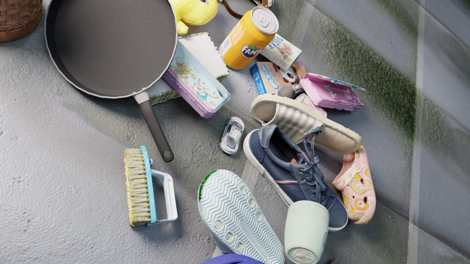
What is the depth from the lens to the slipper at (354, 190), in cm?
79.3
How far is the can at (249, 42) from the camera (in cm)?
74.6
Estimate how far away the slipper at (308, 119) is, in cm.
75.1
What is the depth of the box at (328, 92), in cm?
84.7
